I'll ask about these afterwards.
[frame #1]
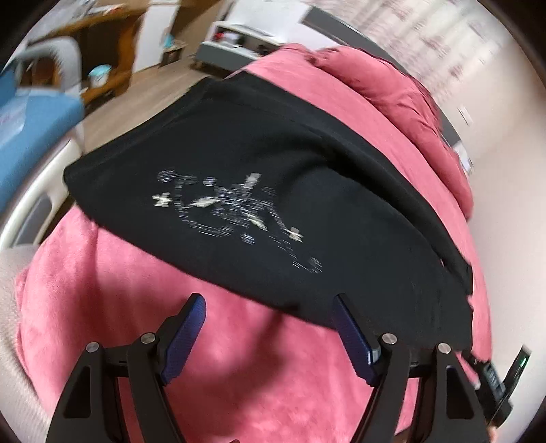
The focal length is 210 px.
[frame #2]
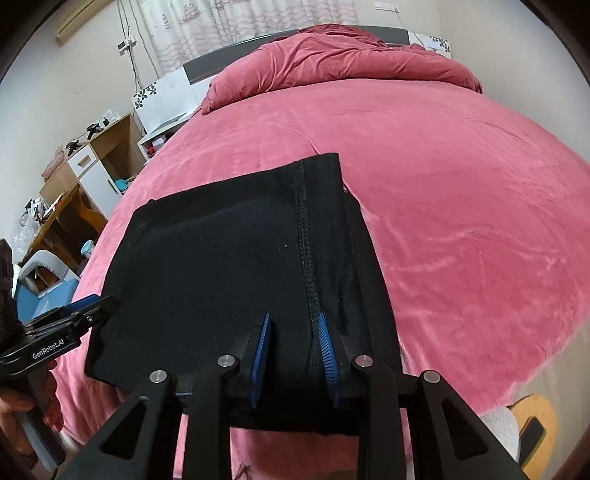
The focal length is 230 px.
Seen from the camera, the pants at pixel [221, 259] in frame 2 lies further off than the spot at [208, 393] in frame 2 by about 0.117 metres.
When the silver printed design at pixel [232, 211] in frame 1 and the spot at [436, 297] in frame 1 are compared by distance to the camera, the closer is the silver printed design at pixel [232, 211] in frame 1.
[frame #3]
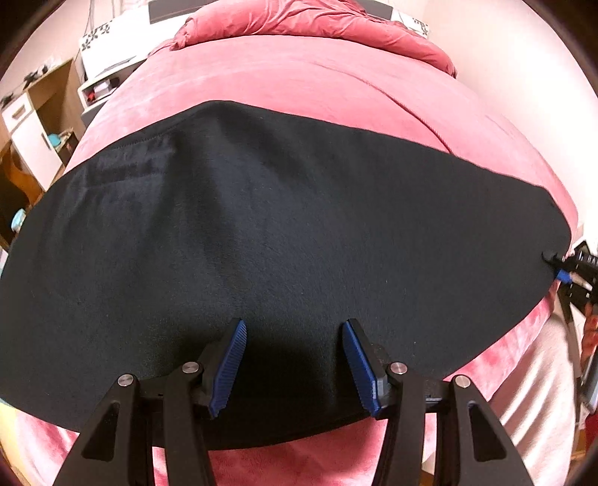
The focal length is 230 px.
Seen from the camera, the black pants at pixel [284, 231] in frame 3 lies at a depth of 0.135 metres.
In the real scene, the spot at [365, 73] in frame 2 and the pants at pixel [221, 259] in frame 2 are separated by 1.167 metres, point to point.
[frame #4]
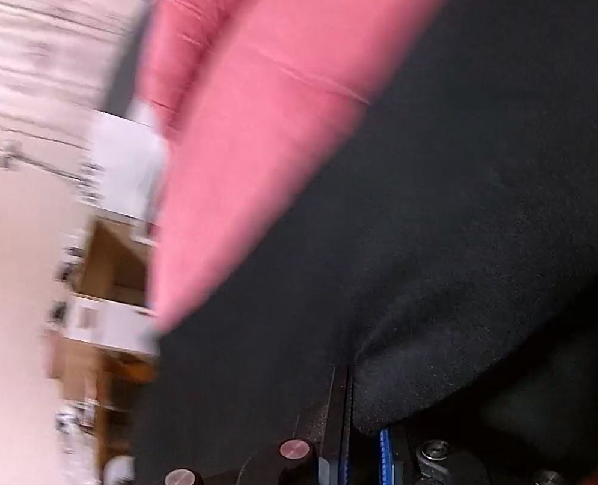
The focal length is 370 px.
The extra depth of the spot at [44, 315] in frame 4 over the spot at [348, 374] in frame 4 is 1.679 metres.
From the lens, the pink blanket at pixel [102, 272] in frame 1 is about 0.114 metres away.
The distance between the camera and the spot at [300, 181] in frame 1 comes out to 0.223 metres.
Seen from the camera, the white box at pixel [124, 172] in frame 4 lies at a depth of 1.670 metres.
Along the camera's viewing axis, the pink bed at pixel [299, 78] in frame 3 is 0.298 metres out.
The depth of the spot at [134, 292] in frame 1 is 0.121 metres.
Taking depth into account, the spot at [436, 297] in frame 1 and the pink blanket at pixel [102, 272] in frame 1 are 0.469 metres apart.
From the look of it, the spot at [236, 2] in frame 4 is 0.888 metres from the camera.
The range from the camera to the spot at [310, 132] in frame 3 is 0.177 metres.
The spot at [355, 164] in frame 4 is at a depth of 0.135 metres.
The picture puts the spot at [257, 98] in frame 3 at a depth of 0.249 metres.
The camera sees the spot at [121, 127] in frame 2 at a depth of 1.376 metres.
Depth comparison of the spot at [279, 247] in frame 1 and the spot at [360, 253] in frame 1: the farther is the spot at [360, 253] in frame 1.
